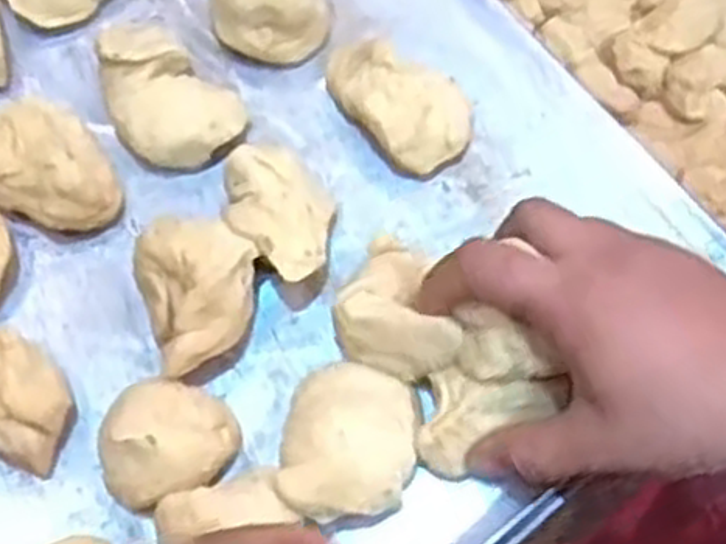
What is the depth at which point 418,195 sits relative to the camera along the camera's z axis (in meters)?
0.473

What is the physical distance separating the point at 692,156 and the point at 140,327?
1.875 ft

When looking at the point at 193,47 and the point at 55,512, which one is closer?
the point at 55,512

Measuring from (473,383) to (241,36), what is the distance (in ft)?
0.601

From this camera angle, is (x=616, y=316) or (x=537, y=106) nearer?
(x=616, y=316)

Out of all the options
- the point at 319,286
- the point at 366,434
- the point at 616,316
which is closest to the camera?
the point at 616,316

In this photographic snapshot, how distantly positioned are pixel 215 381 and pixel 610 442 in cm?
16.0

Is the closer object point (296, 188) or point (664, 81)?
point (296, 188)

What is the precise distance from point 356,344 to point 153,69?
0.473 ft

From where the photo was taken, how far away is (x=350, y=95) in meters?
0.468

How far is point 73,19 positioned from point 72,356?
0.151 meters

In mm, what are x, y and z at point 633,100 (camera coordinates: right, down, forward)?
(221, -141, 894)

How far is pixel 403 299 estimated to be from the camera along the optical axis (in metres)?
0.423

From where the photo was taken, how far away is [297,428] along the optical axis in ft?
1.360

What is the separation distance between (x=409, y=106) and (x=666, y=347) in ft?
0.527

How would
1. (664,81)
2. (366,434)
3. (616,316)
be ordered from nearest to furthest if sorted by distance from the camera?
(616,316) → (366,434) → (664,81)

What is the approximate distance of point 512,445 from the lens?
0.392 meters

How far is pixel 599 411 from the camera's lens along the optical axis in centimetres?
37.0

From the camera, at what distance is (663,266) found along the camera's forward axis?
0.385 m

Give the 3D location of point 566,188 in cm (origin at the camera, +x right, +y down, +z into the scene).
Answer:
(8.7, -3.6, 47.1)

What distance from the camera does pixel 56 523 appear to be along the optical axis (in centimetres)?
42.5

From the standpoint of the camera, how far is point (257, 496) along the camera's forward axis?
397 millimetres

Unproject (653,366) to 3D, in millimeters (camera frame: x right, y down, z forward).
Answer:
(95, 31, 357)
